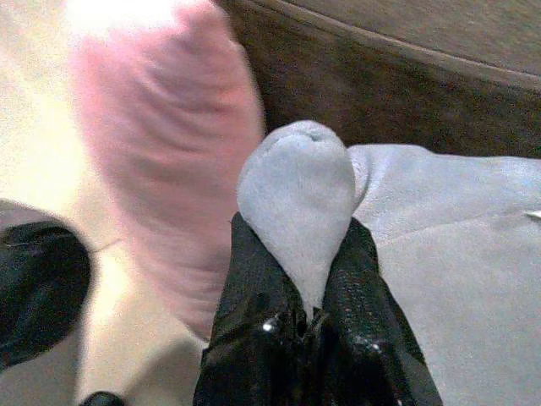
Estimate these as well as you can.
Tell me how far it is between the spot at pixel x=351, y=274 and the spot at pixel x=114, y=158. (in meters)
0.199 m
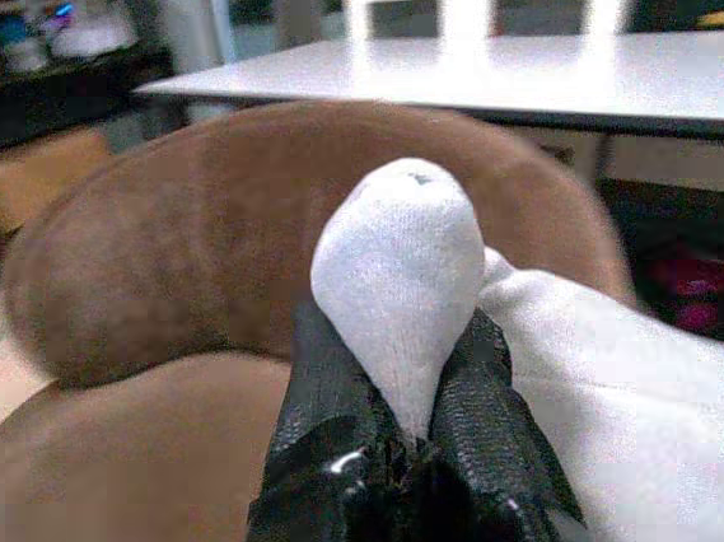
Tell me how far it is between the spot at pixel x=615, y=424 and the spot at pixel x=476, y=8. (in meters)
1.333 m
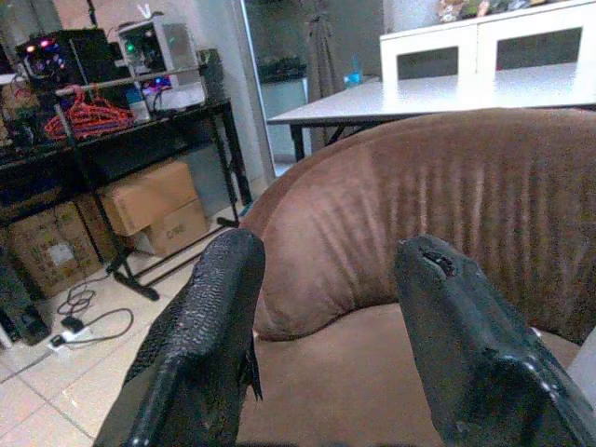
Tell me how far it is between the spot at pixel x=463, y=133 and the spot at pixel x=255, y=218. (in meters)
0.429 m
